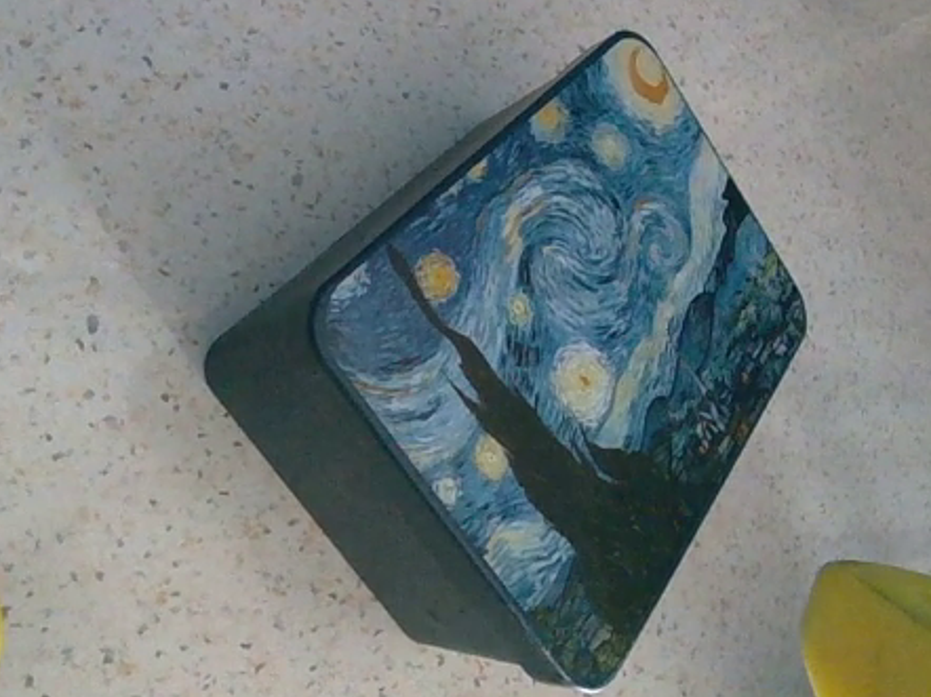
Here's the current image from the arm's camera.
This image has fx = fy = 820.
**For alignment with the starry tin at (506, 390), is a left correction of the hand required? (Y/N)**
N.

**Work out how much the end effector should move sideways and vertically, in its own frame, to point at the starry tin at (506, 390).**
1.1 inches to the right; 1.7 inches down.

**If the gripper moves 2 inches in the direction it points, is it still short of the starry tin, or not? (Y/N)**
Y.

